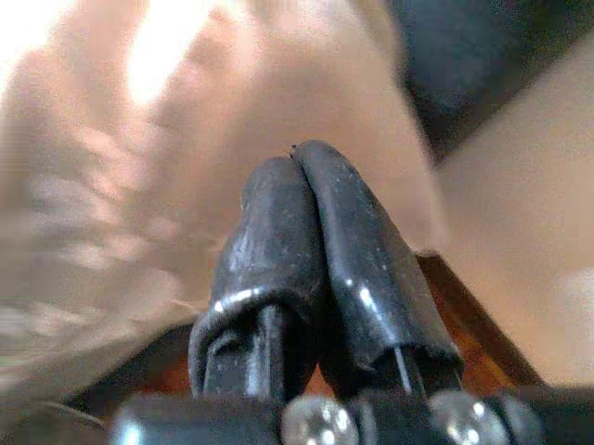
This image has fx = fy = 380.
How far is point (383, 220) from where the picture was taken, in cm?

6.6

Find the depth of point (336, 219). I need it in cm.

6.3

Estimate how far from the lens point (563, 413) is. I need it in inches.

2.1

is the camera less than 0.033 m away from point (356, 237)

no

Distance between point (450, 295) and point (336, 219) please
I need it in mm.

873

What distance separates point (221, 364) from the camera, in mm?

60

